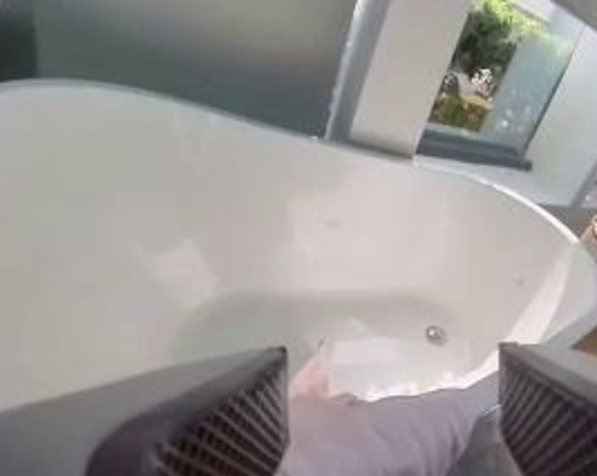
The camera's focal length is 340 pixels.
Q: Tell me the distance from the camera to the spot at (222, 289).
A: about 87.1 cm
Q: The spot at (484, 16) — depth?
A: about 88.4 cm
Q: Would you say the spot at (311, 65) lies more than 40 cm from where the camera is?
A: yes
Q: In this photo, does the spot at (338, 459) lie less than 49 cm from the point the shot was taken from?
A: yes
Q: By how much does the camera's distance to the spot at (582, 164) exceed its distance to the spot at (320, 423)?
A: about 71.1 cm
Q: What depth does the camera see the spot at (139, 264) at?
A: about 71.3 cm
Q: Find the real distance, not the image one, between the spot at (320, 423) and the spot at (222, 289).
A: about 64.4 cm
